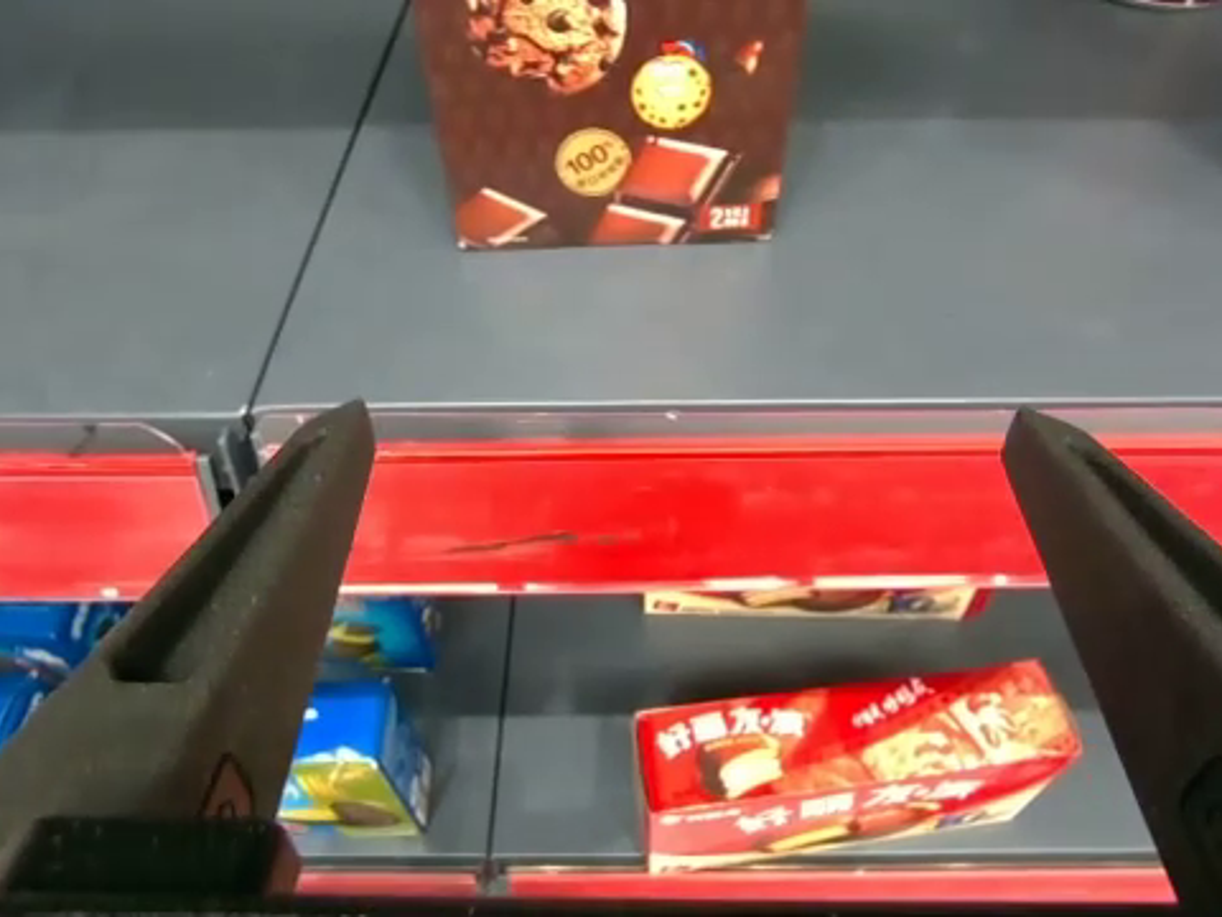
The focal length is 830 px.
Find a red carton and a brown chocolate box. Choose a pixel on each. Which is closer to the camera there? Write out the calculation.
Red carton: at (859, 739), depth ≈ 43.7 cm
Brown chocolate box: at (607, 115), depth ≈ 20.5 cm
Comparison: 20.5 < 43.7
Closer to the camera: brown chocolate box
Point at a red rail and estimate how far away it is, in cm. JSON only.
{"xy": [691, 510], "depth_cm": 20.5}
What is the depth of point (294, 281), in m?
0.230
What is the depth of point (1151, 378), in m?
0.199
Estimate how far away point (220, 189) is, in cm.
25.9
